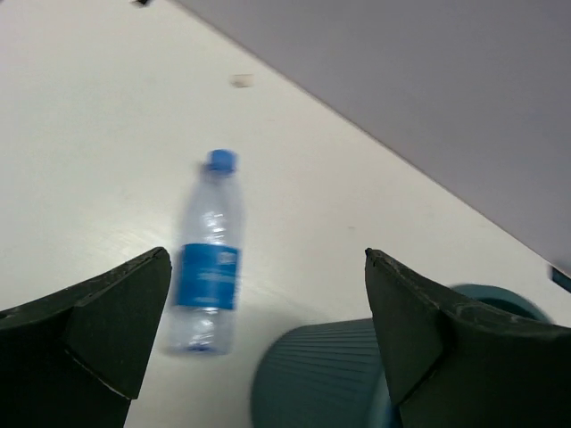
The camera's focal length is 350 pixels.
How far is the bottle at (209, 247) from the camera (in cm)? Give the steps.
Physical span ≈ 21.8 cm
Opposite edges: (199, 351), (219, 150)
Apparent span = √((219 − 199)² + (351 − 150)²) = 202 px
Depth = focal length × physical span ÷ apparent span = 350 × 21.8 ÷ 202 = 37.8 cm
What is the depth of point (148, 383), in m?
0.353
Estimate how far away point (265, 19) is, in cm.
45.9
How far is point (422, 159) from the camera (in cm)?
58.3
